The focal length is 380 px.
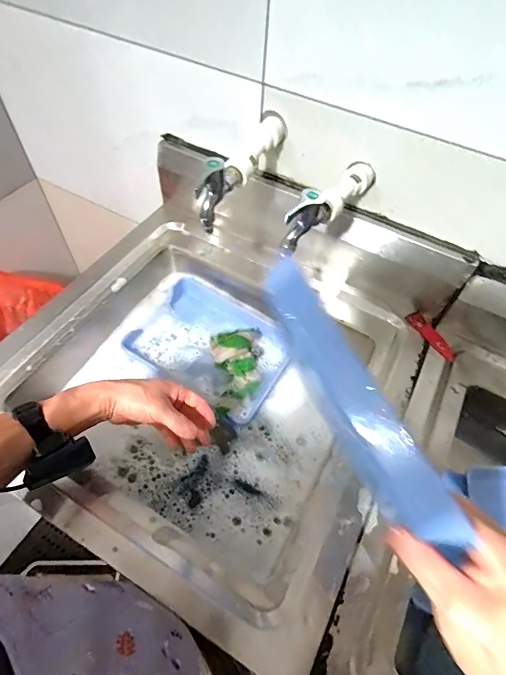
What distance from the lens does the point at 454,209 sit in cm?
57.6

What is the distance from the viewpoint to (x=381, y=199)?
2.016ft

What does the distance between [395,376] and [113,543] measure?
468mm

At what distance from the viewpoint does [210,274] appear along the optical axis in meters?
0.821

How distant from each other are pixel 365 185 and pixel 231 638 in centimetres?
62.0

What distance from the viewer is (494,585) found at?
0.244m

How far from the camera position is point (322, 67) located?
0.601 meters

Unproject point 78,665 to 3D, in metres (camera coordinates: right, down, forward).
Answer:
(-0.113, 0.212, 0.248)

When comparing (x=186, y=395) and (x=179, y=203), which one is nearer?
(x=186, y=395)

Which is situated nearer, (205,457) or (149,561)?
(149,561)

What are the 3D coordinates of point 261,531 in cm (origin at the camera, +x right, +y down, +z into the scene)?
(1.3, 29.6, 58.1)

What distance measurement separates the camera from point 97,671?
25.4cm

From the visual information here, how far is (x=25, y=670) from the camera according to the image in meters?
0.221

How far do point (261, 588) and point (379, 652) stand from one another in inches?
5.69

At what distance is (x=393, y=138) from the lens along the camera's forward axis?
21.39 inches

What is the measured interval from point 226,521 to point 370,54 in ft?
2.497

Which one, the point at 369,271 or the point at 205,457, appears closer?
the point at 205,457

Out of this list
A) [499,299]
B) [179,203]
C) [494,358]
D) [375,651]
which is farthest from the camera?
[179,203]

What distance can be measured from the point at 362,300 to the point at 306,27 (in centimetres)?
46.0

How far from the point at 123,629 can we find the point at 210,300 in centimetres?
59.0

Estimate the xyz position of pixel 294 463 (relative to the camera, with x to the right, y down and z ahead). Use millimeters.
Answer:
(71, 213, 647)

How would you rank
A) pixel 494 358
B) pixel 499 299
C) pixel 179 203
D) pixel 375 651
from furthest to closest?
pixel 179 203 → pixel 494 358 → pixel 499 299 → pixel 375 651

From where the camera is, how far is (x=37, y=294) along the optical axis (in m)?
1.004
